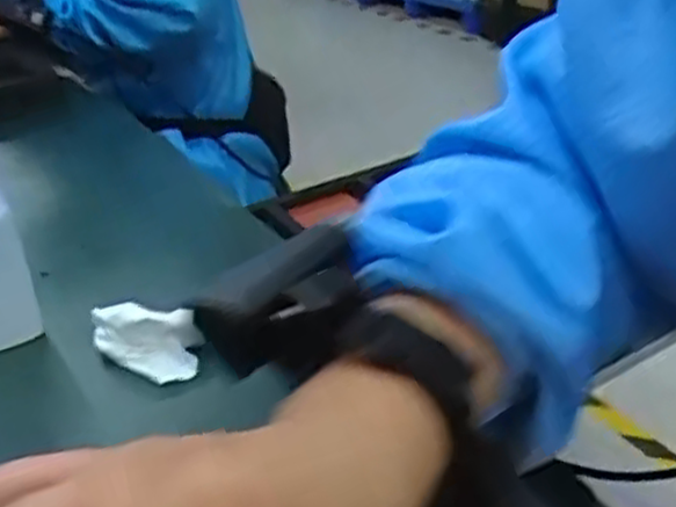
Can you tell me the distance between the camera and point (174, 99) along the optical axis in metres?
1.107

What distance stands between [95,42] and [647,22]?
31.00 inches

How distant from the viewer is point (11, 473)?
249mm

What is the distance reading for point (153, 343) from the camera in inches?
18.22

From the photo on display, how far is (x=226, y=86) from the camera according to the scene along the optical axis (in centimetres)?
118.4

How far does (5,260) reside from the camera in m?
0.465

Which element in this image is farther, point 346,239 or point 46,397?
point 46,397

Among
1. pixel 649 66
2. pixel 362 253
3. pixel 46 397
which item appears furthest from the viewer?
pixel 46 397

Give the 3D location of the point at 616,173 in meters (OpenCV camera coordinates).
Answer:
(0.099, -0.028, 0.312)

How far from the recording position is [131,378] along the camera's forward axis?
452mm

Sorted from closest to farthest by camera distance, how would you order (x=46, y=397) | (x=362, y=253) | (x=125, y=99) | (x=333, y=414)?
(x=333, y=414) < (x=362, y=253) < (x=46, y=397) < (x=125, y=99)

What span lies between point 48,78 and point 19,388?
56.7cm

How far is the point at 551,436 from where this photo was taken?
1.095 feet

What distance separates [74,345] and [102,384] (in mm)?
40

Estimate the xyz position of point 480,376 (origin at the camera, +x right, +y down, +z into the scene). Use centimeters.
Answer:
(4.9, 4.2, 29.7)

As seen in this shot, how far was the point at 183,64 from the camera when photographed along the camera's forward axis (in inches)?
42.43

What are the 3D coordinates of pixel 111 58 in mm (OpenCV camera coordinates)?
(-261, -225, 1003)

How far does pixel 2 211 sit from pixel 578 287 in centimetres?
29.7

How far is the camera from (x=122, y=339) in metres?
0.459

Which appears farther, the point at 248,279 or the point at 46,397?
the point at 46,397

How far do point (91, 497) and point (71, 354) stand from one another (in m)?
0.255

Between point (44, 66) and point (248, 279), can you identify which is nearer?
point (248, 279)

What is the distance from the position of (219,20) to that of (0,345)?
2.421 ft
